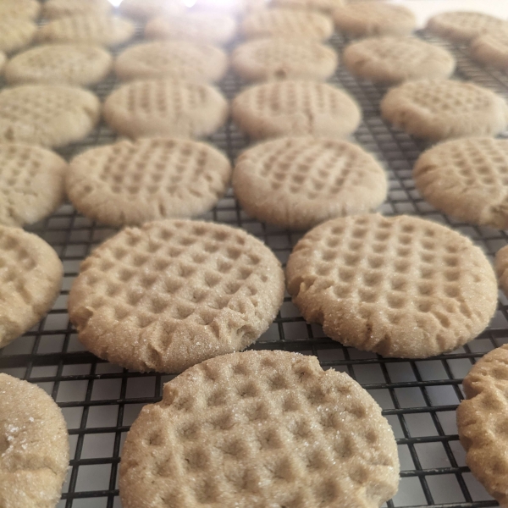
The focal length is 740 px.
the cookie at (175, 295) length ... 6.4 centimetres
sensor-to-cookie at (175, 295) distance ... 21.7 centimetres
